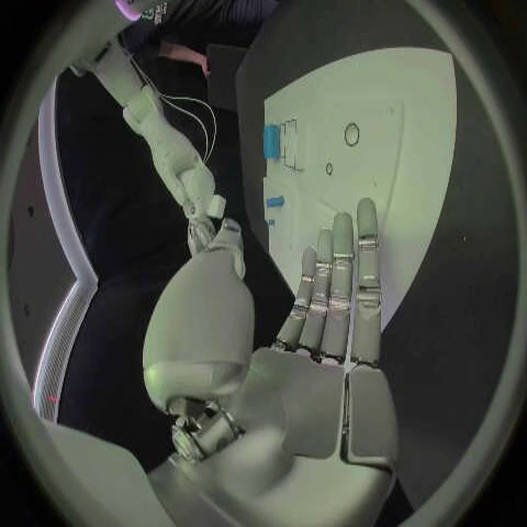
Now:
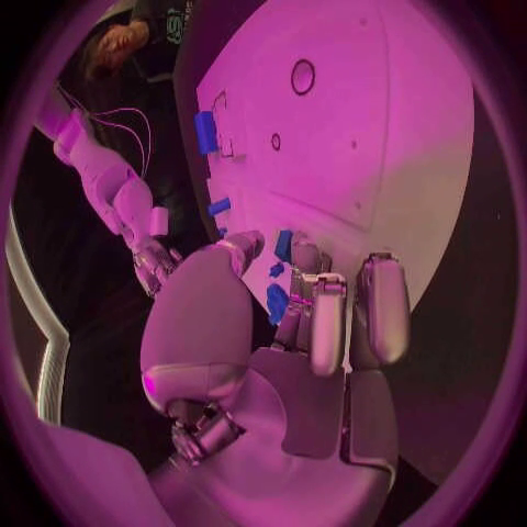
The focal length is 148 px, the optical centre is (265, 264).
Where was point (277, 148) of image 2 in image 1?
[329, 173]
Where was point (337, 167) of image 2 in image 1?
[364, 196]
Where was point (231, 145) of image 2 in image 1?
[294, 159]
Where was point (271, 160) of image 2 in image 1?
[323, 180]
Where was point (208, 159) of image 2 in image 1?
[266, 162]
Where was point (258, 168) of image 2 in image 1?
[312, 182]
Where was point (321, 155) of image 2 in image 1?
[356, 186]
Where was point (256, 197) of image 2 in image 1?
[307, 202]
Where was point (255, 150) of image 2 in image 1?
[312, 169]
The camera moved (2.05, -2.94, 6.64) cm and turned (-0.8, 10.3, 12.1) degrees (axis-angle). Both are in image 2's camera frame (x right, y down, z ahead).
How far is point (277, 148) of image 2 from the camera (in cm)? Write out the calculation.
In image 1: (329, 173)
Lens distortion: too large to triangulate
Estimated depth ≈ 12.0 cm
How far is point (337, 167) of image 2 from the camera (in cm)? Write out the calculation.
In image 1: (364, 196)
Lens distortion: too large to triangulate
Estimated depth ≈ 8.4 cm
